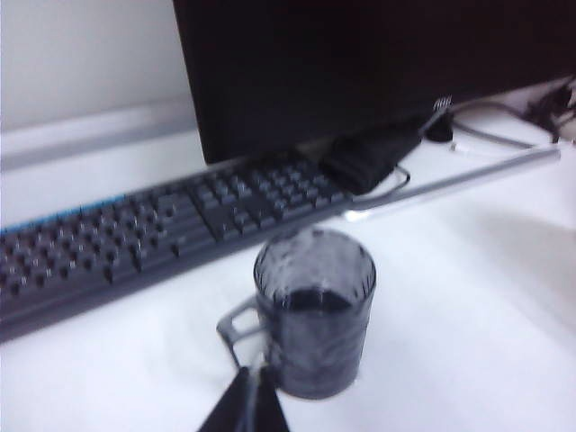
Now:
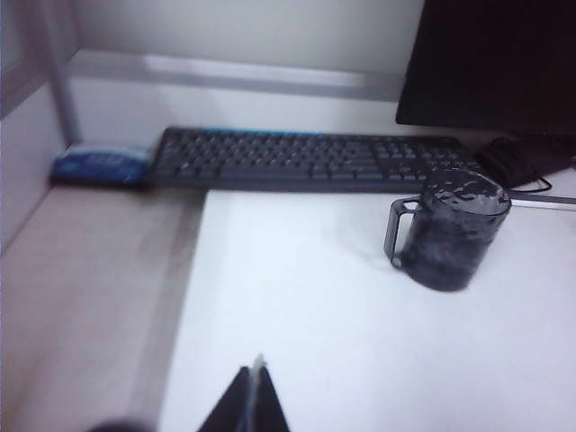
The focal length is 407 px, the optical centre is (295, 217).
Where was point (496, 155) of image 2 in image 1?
[341, 159]
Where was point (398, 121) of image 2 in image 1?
[207, 161]
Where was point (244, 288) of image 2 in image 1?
out of view
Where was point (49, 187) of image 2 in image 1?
out of view
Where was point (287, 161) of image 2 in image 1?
[71, 265]
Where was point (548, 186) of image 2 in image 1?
[407, 176]
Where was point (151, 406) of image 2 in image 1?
out of view
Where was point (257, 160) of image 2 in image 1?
[24, 280]
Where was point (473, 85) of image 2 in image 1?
[284, 93]
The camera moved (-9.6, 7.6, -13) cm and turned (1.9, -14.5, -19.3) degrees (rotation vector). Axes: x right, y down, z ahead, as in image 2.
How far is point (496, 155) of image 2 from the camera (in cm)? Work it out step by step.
Match in image 1: (341, 159)
Lens distortion: small
With the camera's turn undone = (341, 159) rotated by (-1.9, 14.5, 19.3) degrees = (464, 207)
Parallax in y = 207 - 155 = 52 px
Pixels from centre = 207 - 217 = -10 px
Depth = (focal length · move down - pixels from centre · move ahead) / parallax = (407 · 7.6 - (-10) · (-13)) / 52 = (3093.2 - 130) / 52 = 2963.2 / 52 = 57.0 cm
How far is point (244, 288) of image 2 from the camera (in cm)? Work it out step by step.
Match in image 1: out of view, so can't triangulate
Estimated depth ≈ 38.2 cm
